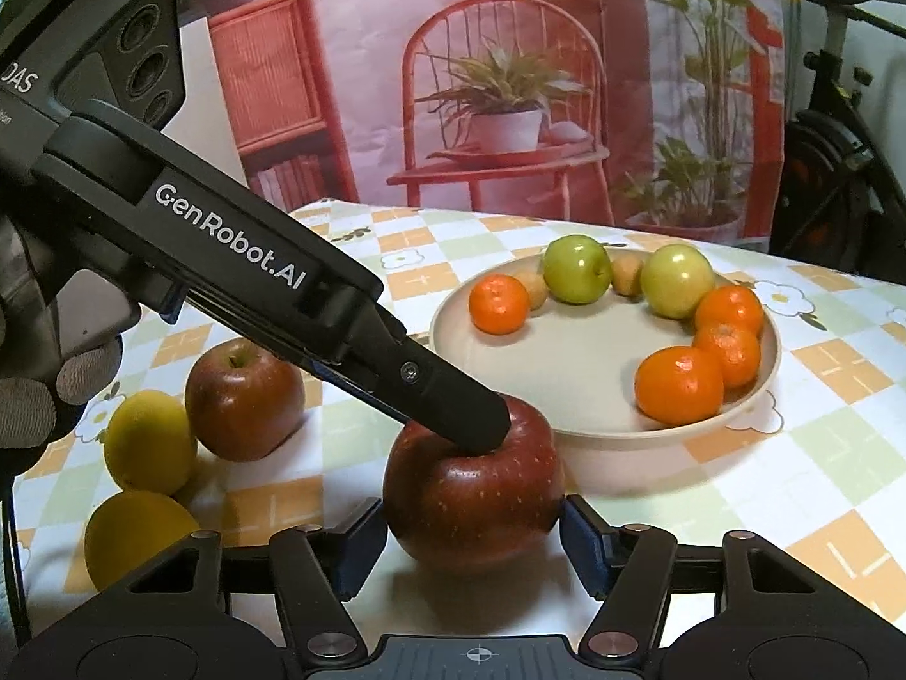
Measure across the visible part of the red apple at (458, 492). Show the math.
Actual span ~ 5.1 cm
Opposite edges: (384, 513), (560, 464)
Span in the image = sqrt((560 - 384)**2 + (513 - 464)**2) = 183 px
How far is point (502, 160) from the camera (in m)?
0.875
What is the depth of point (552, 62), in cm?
75.8
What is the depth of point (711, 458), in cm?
19.7
